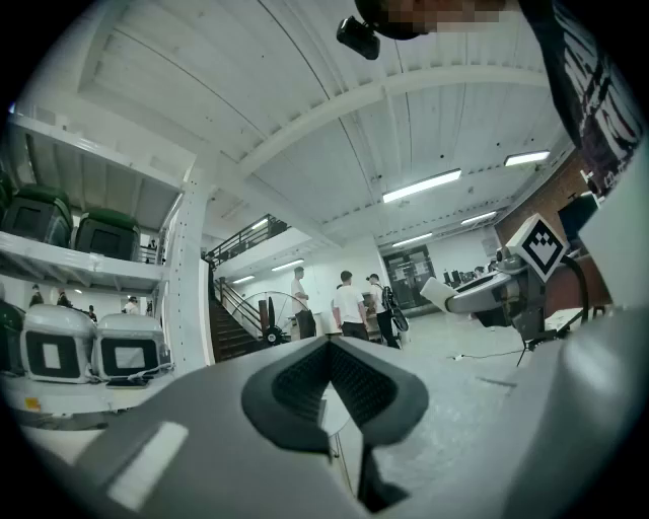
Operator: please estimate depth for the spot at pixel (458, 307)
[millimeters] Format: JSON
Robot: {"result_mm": 170}
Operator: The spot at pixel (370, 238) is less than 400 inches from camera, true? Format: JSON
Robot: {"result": true}
